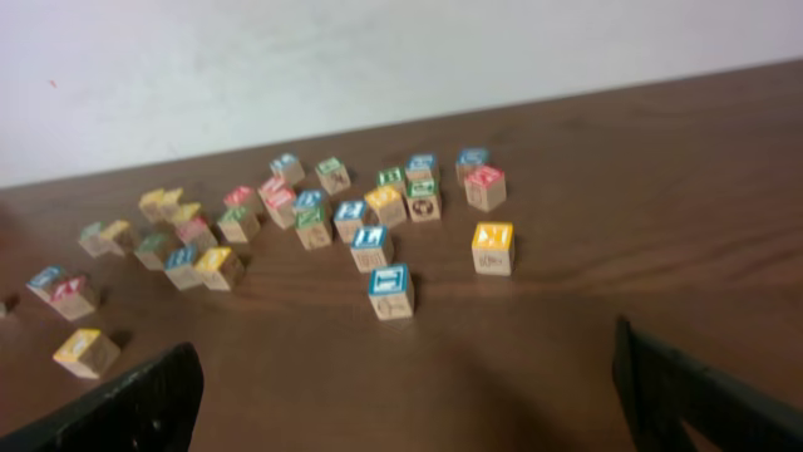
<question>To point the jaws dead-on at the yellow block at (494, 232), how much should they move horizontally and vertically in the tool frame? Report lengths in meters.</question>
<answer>right by 0.079 meters / down by 0.075 meters</answer>
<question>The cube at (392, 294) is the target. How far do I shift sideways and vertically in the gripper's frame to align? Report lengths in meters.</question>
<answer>left by 0.005 meters / down by 0.107 meters</answer>
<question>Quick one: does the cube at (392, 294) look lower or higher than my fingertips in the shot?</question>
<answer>higher</answer>
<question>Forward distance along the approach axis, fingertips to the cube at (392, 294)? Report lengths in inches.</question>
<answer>7.5 inches</answer>
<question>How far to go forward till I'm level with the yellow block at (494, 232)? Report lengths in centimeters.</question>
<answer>23.2 centimeters</answer>
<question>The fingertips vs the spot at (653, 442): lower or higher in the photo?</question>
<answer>higher</answer>
